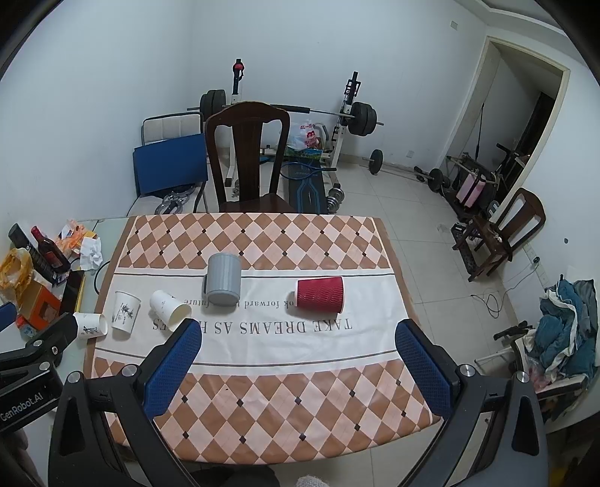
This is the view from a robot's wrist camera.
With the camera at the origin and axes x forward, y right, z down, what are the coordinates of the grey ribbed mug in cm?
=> [46.4, -16.0, 6.8]
